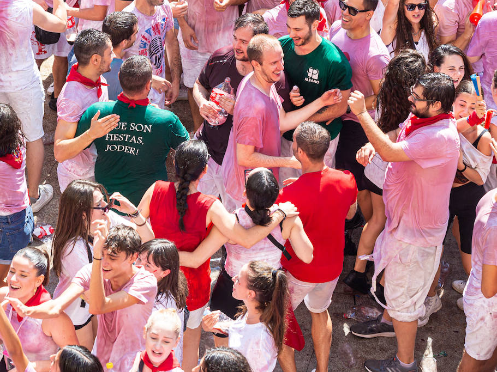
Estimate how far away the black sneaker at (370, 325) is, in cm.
1075.0
